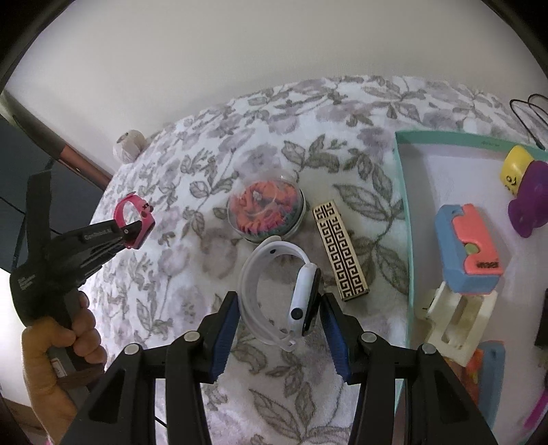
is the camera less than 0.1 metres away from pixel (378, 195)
no
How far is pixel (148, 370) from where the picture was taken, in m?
The depth is 0.061 metres.
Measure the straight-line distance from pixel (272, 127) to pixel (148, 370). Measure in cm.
They're about 29.2 centimetres apart.
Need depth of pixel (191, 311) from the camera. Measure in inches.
7.9 inches, roughly.
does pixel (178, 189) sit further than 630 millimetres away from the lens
no
